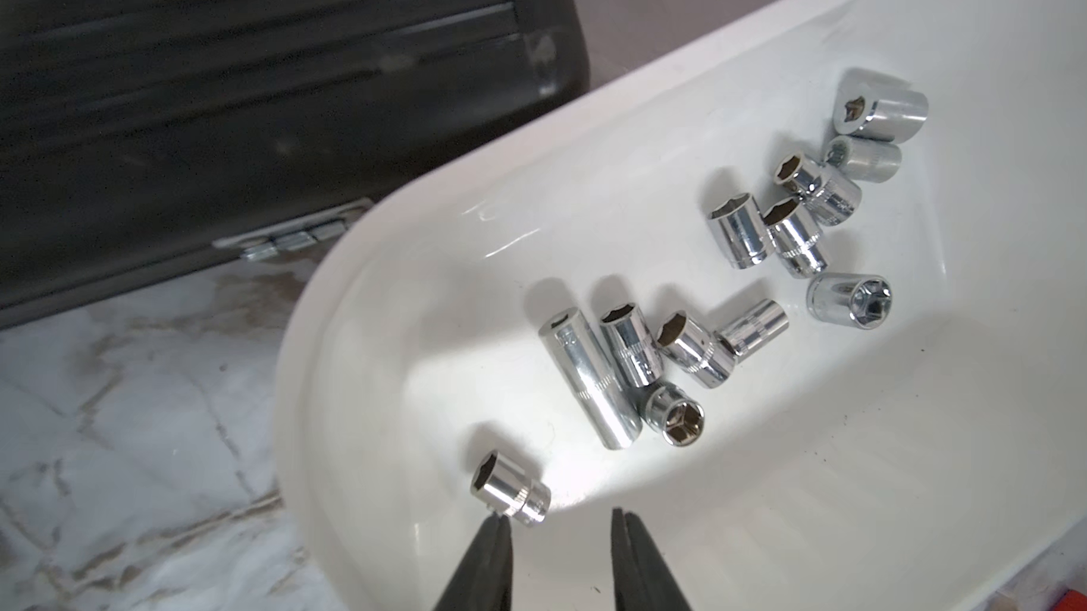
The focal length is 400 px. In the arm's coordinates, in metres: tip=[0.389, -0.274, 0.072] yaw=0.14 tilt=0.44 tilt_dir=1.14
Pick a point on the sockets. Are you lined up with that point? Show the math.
Sockets: at (623, 347)
Going straight down, the gripper lands at: (529, 440)
Offset right in the image ≈ 0.032 m
Offset up in the image ≈ 0.033 m
Image right, in the arm's axes = (cos(yaw), sin(yaw)) = (cos(0.14), sin(0.14)) = (0.990, 0.140)
Image up, in the arm's axes = (-sin(yaw), cos(yaw)) = (-0.140, 0.990)
Move = offset right · image right + offset up · image up = 0.032 · (0.990, 0.140) + 0.033 · (-0.140, 0.990) = (0.027, 0.037) m
Goal = tip + move = (0.389, -0.274) + (0.027, 0.037) = (0.416, -0.237) m
Distance to move = √(0.027² + 0.037²) = 0.046 m
Lined up (within 0.02 m)? 0.046 ≥ 0.02, so no
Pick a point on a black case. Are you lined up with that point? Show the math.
Black case: at (247, 60)
Going straight down, the gripper lands at: (529, 440)
Offset right in the image ≈ -0.055 m
Offset up in the image ≈ 0.091 m
Image right, in the arm's axes = (cos(yaw), sin(yaw)) = (cos(0.14), sin(0.14)) = (0.990, 0.140)
Image up, in the arm's axes = (-sin(yaw), cos(yaw)) = (-0.140, 0.990)
Move = offset right · image right + offset up · image up = -0.055 · (0.990, 0.140) + 0.091 · (-0.140, 0.990) = (-0.067, 0.082) m
Goal = tip + move = (0.389, -0.274) + (-0.067, 0.082) = (0.322, -0.192) m
Distance to move = √((-0.067)² + 0.082²) = 0.106 m
Lined up (within 0.02 m)? 0.106 ≥ 0.02, so no
